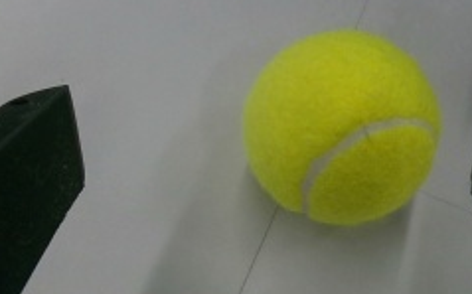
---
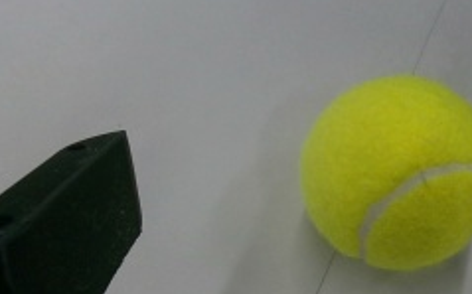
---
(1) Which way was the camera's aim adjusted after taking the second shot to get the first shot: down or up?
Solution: Down.
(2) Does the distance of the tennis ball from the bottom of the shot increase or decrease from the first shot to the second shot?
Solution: Decrease.
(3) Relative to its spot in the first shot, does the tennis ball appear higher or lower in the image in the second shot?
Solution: Lower.
